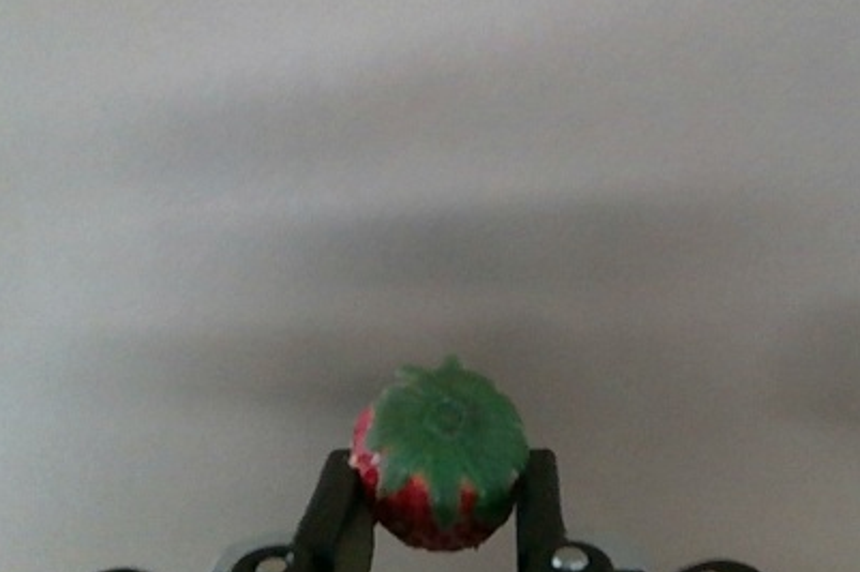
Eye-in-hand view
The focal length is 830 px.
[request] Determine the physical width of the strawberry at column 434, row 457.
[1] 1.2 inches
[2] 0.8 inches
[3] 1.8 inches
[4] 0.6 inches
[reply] [1]
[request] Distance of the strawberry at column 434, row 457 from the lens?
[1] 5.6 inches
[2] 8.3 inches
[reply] [1]
